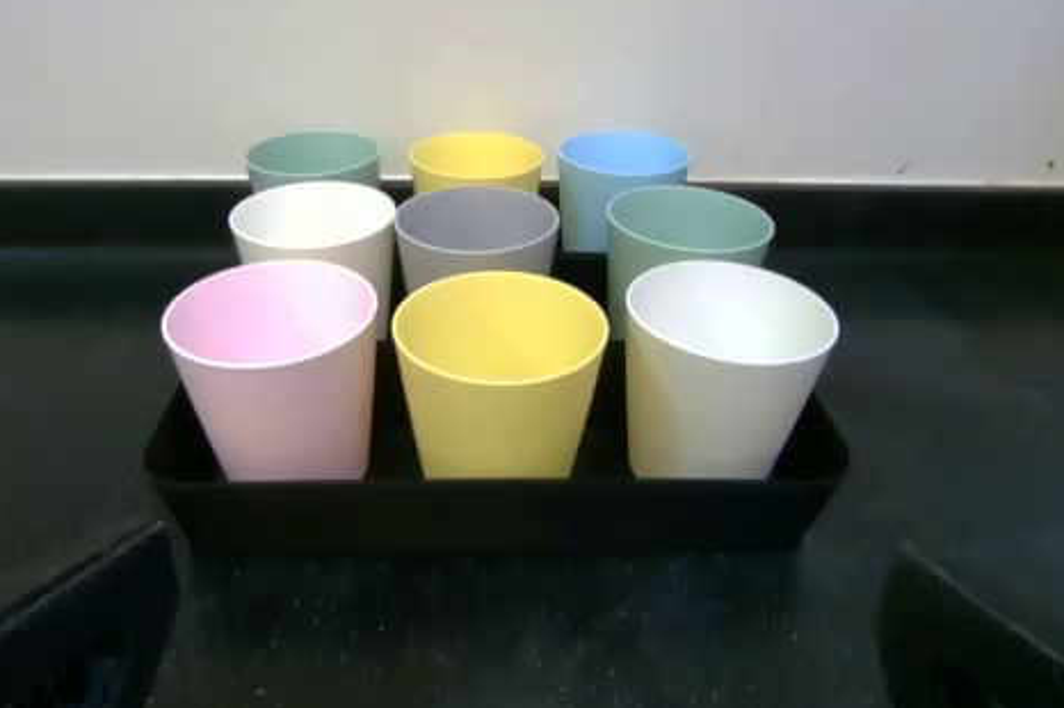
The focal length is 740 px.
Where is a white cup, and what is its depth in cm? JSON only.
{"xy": [729, 366], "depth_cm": 24.3}
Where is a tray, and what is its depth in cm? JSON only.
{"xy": [485, 505], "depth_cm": 26.7}
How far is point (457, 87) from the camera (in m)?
0.444
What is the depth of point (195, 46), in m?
0.431
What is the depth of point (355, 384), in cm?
26.4
